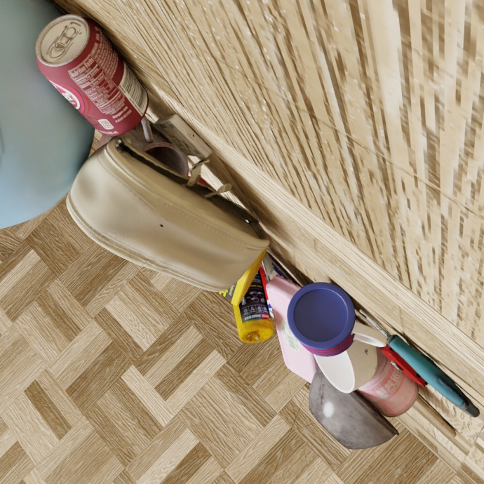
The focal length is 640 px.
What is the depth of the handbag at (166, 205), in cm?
70.6
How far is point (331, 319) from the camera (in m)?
0.70
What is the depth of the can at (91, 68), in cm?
59.0
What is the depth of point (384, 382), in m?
0.84
